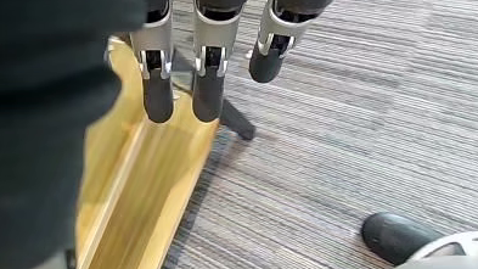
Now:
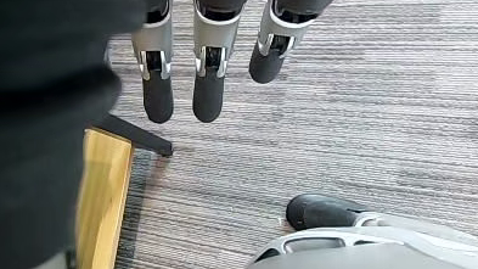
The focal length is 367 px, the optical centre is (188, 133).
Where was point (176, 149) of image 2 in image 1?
[258, 135]
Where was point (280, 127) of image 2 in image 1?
[377, 136]
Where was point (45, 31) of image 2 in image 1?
on the gripper
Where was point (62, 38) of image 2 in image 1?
on the gripper
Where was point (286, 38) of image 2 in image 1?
on the gripper
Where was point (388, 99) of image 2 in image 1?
out of view
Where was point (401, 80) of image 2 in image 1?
out of view
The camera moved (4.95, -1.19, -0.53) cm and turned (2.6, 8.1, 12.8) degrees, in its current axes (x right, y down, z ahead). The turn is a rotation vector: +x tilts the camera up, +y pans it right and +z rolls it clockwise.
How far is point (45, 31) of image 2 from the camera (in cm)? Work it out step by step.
Match in image 1: it moves with the camera, so can't triangulate
Depth by eye ≈ 4.7 cm
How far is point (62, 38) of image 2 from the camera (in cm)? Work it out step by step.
Match in image 1: it moves with the camera, so can't triangulate
Depth by eye ≈ 4.9 cm
